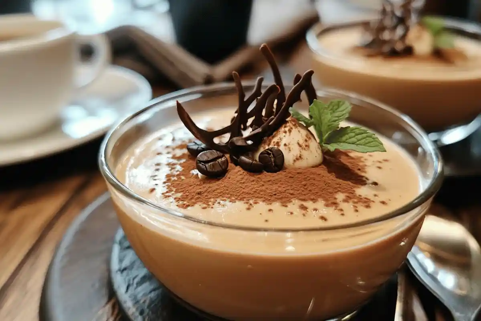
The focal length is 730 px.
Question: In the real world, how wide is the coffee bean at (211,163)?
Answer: 0.8cm

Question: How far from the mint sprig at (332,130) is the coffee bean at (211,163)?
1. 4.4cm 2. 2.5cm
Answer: 1

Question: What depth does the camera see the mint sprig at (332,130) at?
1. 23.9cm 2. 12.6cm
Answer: 1

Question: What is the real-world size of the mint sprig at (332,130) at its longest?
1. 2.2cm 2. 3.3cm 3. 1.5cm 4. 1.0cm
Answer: 2

